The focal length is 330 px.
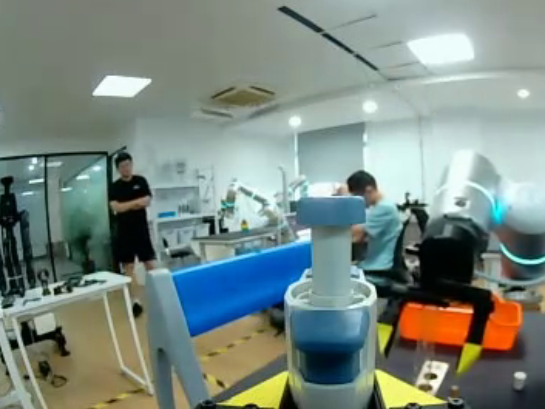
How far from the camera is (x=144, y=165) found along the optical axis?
187.60 inches

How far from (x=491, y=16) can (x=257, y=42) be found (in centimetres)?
212.5

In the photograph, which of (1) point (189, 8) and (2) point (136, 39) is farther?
(2) point (136, 39)

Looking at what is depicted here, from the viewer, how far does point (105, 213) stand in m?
5.66

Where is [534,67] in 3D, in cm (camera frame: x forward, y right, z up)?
(265.8, 288.0, 176.6)

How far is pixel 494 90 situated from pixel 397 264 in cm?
326.9

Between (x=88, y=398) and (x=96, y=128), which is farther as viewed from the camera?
(x=96, y=128)

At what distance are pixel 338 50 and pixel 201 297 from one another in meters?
3.34

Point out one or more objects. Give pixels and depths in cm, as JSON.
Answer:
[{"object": "pipette", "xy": [329, 374], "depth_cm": 8.0}]

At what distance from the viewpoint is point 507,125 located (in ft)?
13.73

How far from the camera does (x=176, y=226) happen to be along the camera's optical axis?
4898 mm

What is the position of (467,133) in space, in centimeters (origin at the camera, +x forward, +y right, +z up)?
(455.3, 305.4, 125.7)

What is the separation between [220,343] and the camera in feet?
8.08

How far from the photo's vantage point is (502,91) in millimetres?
3514

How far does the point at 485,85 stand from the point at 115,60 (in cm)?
430.5

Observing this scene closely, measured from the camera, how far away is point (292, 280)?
42.5cm

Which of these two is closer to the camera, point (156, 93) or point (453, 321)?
point (453, 321)

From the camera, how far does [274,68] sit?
3565mm
